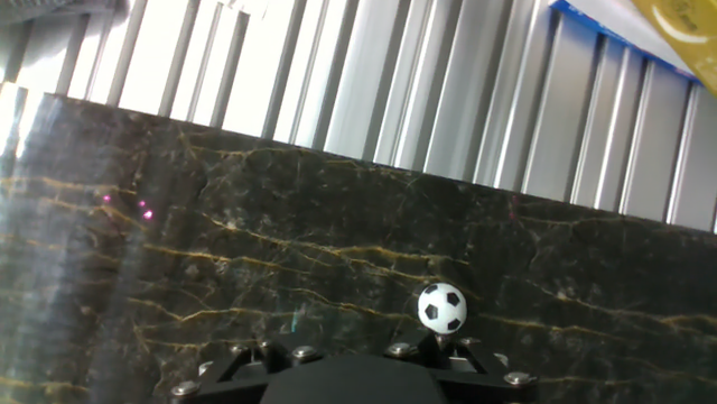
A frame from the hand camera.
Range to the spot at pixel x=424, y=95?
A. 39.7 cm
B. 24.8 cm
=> A
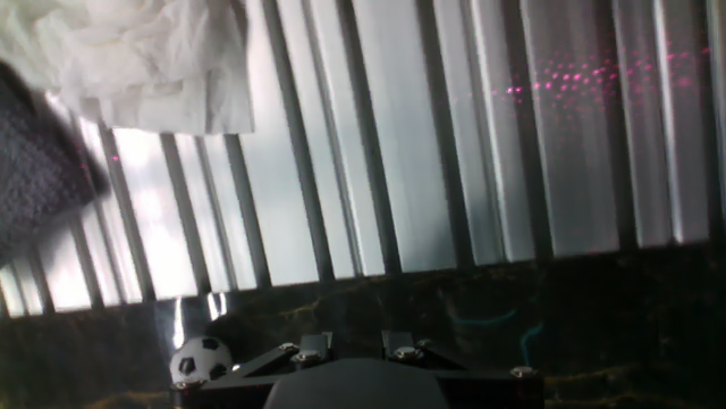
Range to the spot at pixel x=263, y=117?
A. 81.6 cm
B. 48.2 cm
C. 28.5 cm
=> C
